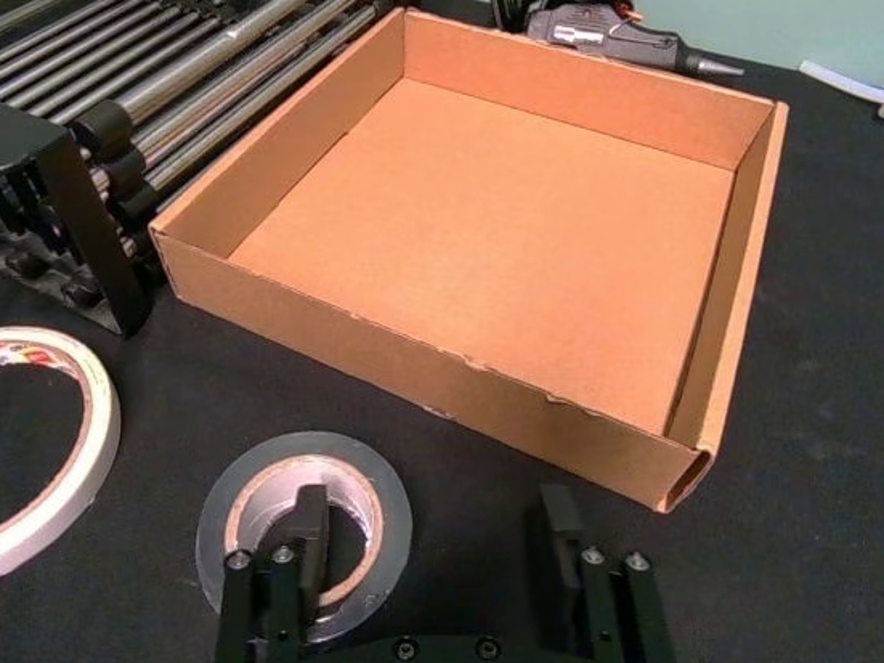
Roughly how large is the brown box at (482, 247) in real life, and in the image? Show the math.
Actual size ≈ 20.1 cm
Edge pixels: (202, 177), (746, 313)
Size in pixels = √((746 - 202)² + (313 - 177)²) = 561 px
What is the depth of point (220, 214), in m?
0.26
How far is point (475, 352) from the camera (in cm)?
24.0
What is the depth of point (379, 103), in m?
0.35
